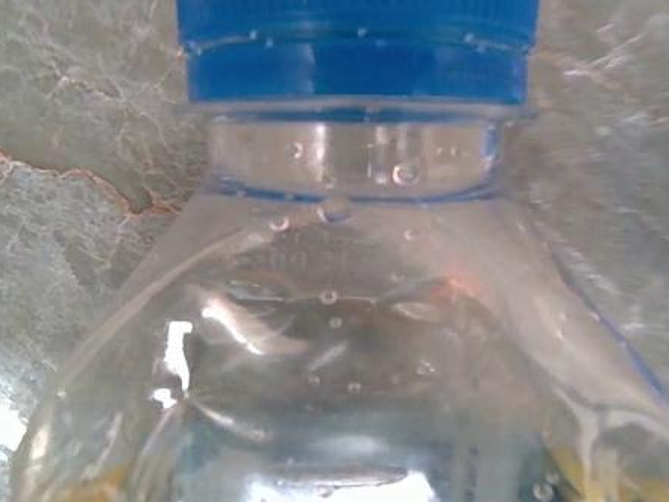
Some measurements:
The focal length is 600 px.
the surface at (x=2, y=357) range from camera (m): 0.115
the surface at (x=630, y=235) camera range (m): 0.139
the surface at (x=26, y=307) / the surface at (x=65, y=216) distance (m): 0.019
